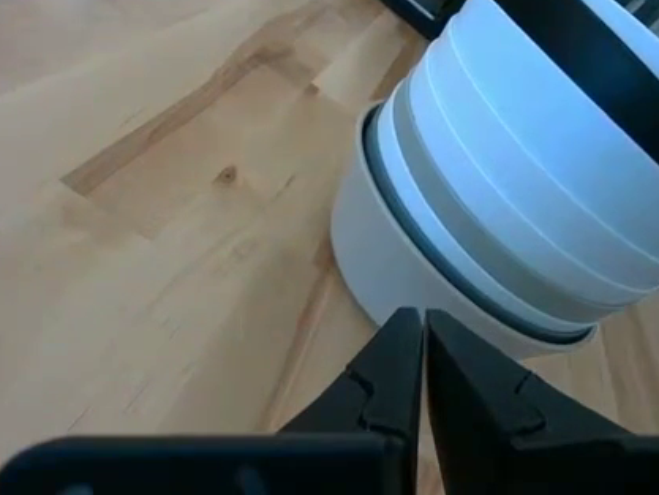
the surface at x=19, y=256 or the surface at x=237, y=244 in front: The surface at x=19, y=256.
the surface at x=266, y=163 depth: 25.3 centimetres.
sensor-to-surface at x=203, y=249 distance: 20.3 centimetres.
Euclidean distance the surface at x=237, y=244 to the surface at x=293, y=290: 2.9 centimetres.
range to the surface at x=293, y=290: 21.2 centimetres.
